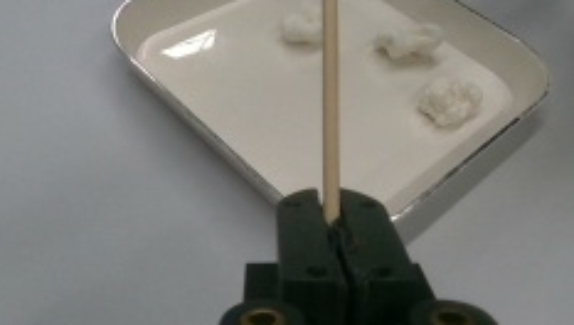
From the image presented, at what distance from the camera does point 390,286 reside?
7.4 centimetres

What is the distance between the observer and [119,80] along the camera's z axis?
0.23 metres

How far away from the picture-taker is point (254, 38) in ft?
0.83

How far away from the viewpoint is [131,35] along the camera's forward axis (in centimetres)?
23.1

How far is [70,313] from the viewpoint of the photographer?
155 millimetres

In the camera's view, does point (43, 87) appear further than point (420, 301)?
Yes

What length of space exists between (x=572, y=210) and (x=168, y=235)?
155 millimetres

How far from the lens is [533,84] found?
241 mm

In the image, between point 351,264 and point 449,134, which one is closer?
point 351,264

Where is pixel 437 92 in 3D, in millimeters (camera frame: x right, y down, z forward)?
(63, -29, 227)

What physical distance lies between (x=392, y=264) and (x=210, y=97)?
0.16 meters

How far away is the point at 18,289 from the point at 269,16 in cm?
17.0

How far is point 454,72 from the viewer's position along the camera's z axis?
255 millimetres

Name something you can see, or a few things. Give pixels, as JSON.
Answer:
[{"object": "wooden skewer", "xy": [328, 57]}]

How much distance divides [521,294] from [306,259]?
130mm

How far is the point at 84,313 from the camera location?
0.16 m

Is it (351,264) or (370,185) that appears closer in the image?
(351,264)

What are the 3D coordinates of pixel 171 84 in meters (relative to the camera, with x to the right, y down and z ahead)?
(-0.048, -0.032, 0.224)
